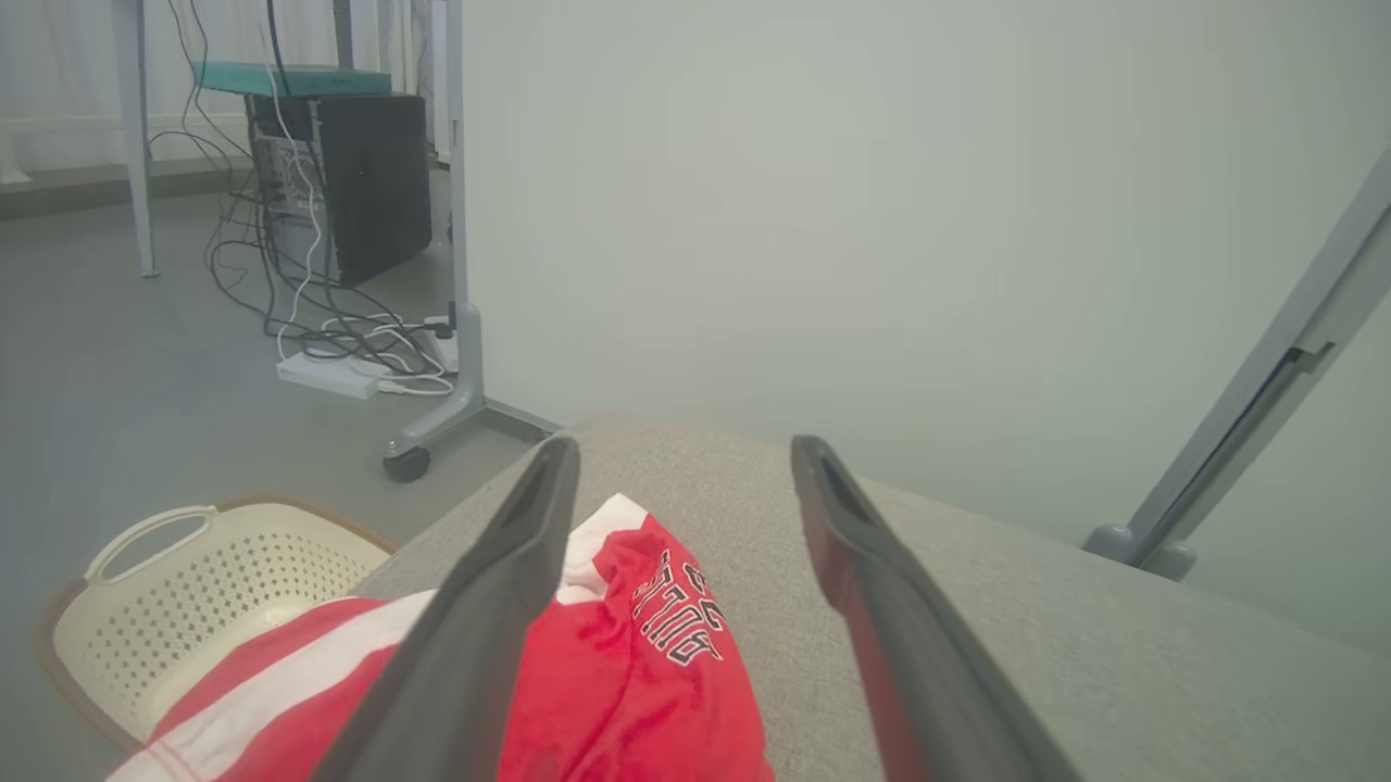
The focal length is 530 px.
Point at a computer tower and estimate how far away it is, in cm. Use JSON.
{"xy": [360, 144], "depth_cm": 138.1}
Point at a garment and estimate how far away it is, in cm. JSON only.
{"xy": [635, 709], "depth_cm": 16.9}
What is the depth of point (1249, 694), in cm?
26.2
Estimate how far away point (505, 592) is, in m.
0.071
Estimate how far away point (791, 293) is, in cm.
65.7
